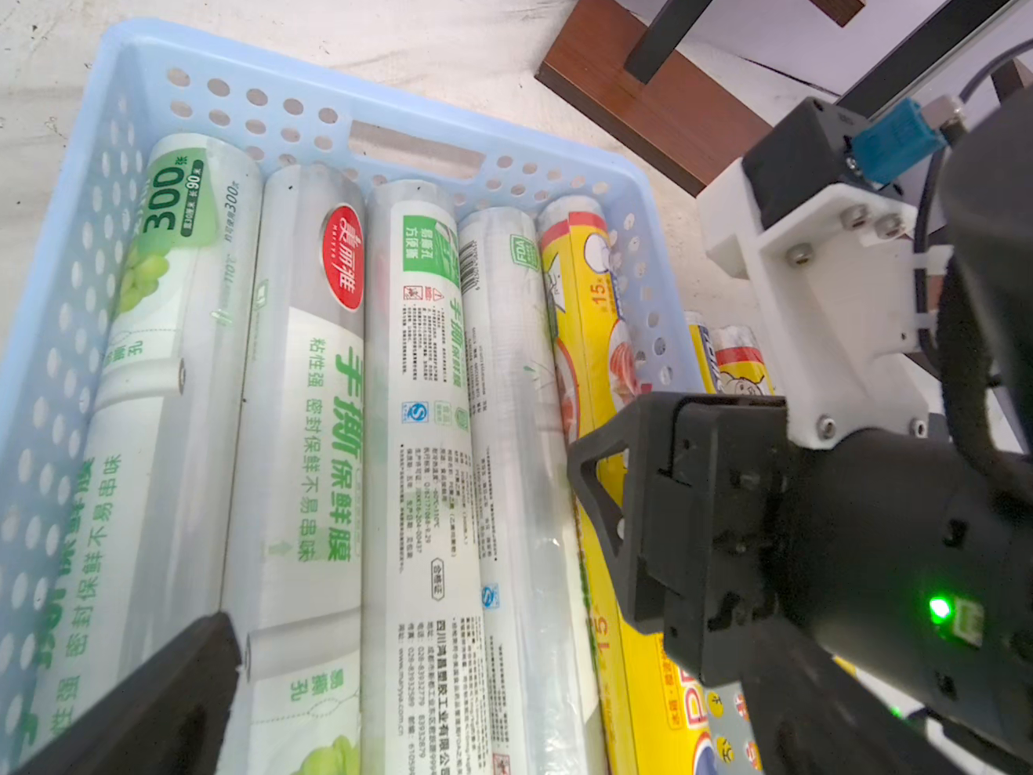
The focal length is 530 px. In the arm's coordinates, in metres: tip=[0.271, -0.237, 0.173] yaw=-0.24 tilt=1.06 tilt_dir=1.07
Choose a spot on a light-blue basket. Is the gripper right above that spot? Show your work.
Light-blue basket: at (328, 92)
Going straight down, the gripper lands at: (361, 665)
Error right in the image ≈ -0.051 m
Error up in the image ≈ 0.206 m
Image right, in the arm's axes = (cos(yaw), sin(yaw)) = (cos(-0.24), sin(-0.24)) = (0.971, -0.238)
Image up, in the arm's axes = (-sin(yaw), cos(yaw)) = (0.238, 0.971)
Move = error right × image right + error up × image up = -0.051 × (0.971, -0.238) + 0.206 × (0.238, 0.971) = (0.000, 0.212) m
Goal = tip + move = (0.271, -0.237) + (0.000, 0.212) = (0.271, -0.025) m
Length of the move = √(0.000² + 0.212²) = 0.212 m
Lined up (within 0.02 m)? 0.212 ≥ 0.02, so no
